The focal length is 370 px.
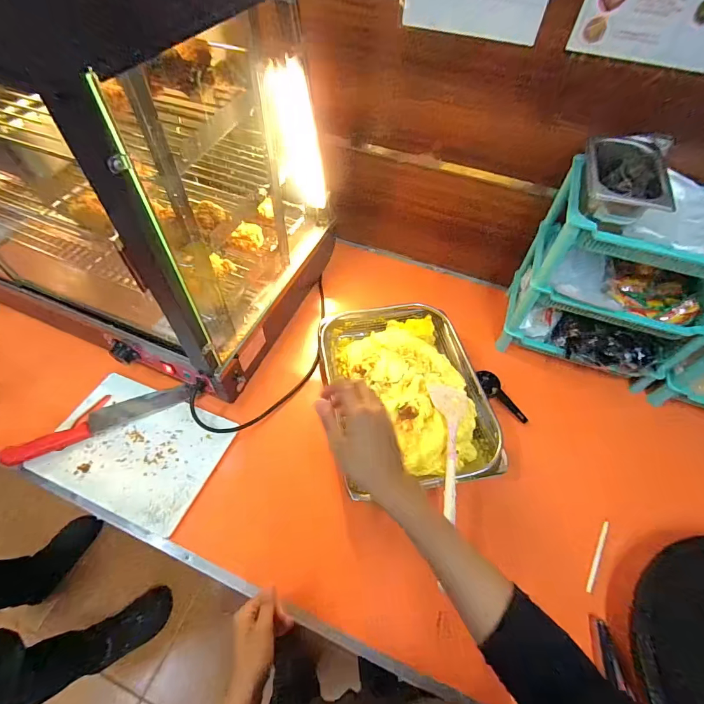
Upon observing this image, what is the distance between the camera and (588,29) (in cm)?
54.0

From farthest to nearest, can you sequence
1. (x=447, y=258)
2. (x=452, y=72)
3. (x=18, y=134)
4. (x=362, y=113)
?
(x=447, y=258) > (x=362, y=113) > (x=452, y=72) > (x=18, y=134)

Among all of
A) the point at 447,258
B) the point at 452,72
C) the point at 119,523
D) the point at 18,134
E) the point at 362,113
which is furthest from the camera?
the point at 447,258

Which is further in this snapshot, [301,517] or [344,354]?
[344,354]

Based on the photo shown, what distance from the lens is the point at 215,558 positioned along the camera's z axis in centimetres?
59.6

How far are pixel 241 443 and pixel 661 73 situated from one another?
87.7 cm

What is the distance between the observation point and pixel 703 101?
549 mm

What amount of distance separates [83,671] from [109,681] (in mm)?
94

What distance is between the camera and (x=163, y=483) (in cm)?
62.7

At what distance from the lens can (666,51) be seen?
52.8cm

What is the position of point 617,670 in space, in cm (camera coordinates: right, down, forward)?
(36.0, 43.1, 50.5)

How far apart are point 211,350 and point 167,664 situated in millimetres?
1232

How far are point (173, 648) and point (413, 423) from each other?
1.224 metres

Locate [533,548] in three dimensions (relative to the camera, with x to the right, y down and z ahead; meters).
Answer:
(0.276, 0.299, 0.569)

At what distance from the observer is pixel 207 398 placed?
2.376ft

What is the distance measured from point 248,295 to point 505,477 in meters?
0.583

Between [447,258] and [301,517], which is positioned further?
[447,258]

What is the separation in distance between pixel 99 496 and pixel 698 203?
1074 millimetres

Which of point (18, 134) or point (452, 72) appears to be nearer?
point (18, 134)

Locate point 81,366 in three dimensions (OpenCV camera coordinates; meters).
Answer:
(-0.593, 0.033, 0.818)

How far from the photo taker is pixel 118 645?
111.9 cm

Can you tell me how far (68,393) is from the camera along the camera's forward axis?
2.604 feet

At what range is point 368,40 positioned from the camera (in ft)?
2.275
